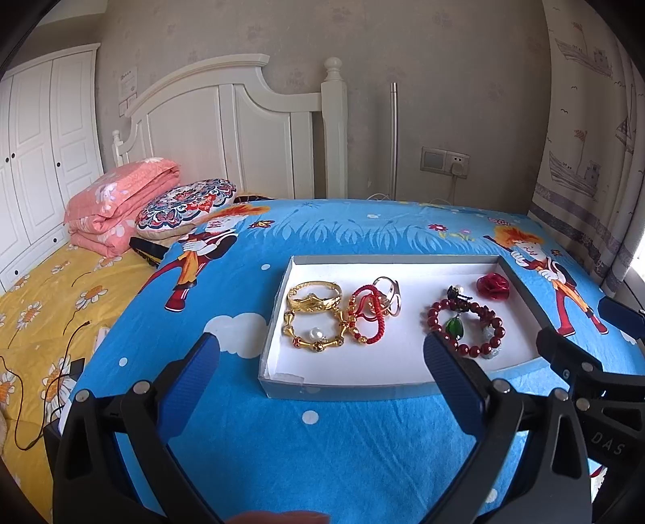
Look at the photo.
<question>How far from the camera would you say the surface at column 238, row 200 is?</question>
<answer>Approx. 874 millimetres.</answer>
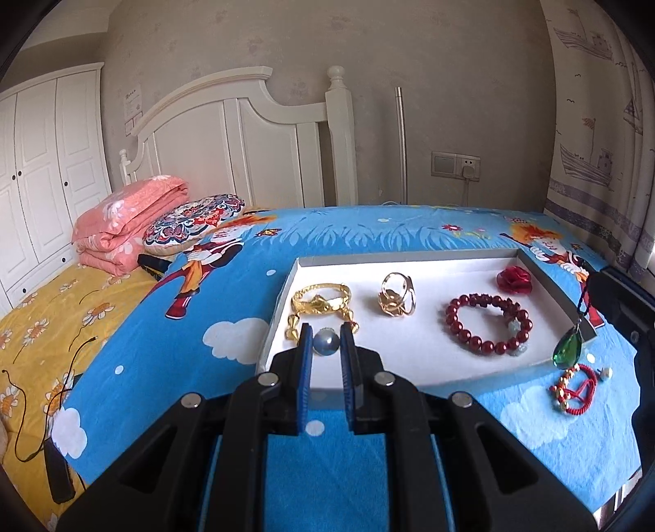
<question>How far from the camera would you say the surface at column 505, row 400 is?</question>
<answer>Approx. 136 millimetres.</answer>
